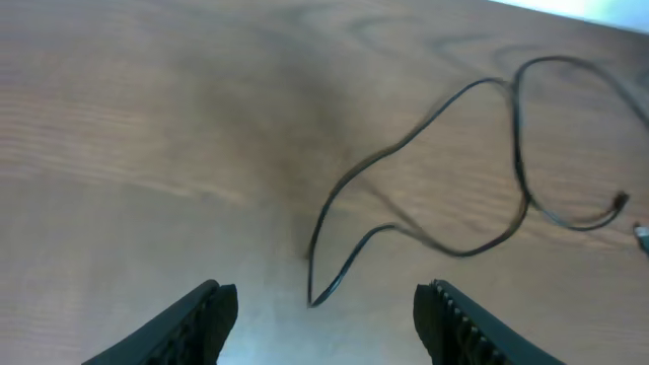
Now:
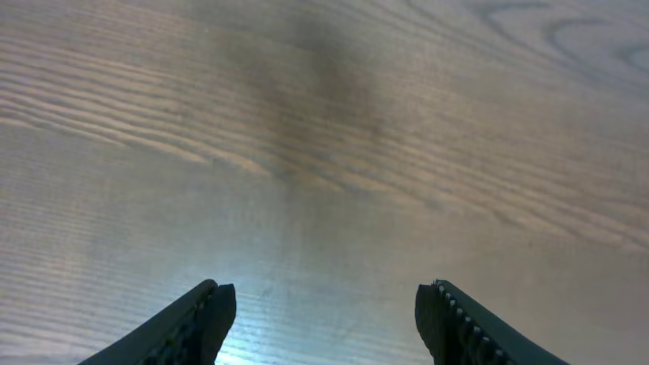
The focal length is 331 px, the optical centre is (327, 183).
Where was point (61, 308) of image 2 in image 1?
[62, 344]
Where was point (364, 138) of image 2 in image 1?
[338, 164]
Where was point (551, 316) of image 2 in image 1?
[529, 316]
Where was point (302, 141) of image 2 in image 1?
[281, 171]
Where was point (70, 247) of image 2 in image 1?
[71, 285]
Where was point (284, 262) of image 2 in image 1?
[271, 283]
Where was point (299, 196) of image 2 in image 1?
[282, 221]
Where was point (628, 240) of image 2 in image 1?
[591, 238]
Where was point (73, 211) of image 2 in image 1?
[73, 250]
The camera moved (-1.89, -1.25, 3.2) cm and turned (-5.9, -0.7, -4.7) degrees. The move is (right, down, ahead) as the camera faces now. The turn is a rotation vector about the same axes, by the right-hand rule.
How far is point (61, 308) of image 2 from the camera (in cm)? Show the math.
In image 1: (62, 344)
Lens distortion: small
Corrected for the turn = (62, 344) rotated by (5.9, 0.7, 4.7) degrees = (69, 282)
Shift in y = 282 - 308 = -26 px
Pixels from centre = 282 - 183 = 99 px
Depth = (focal length · move down - pixels from centre · move ahead) / shift = (331 · (-1.25) - 99 · 3.2) / (-26) = (-413.75 - 316.8) / (-26) = -730.55 / (-26) = 28.1 cm
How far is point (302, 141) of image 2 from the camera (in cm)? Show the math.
In image 1: (281, 171)
Lens distortion: small
Corrected for the turn = (281, 171) rotated by (5.9, 0.7, 4.7) degrees = (287, 133)
Shift in x = 287 - 302 = -15 px
Pixels from centre = 287 - 327 = -40 px
Depth = (focal length · move right - pixels from centre · move ahead) / shift = (331 · (-1.89) - (-40) · 3.2) / (-15) = (-625.59 - (-128)) / (-15) = -497.59 / (-15) = 33.2 cm
